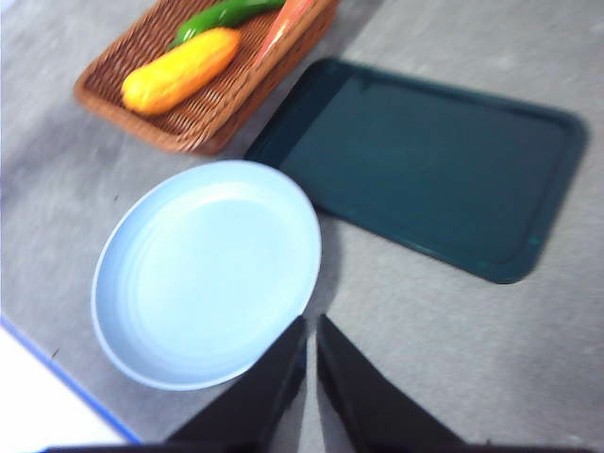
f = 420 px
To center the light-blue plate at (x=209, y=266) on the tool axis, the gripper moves 89 mm to the left and 97 mm down.
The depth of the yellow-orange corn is 425 mm.
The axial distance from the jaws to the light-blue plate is 231 mm.
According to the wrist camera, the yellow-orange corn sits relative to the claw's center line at 51 mm up.
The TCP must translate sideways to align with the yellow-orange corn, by 144 mm to the left.
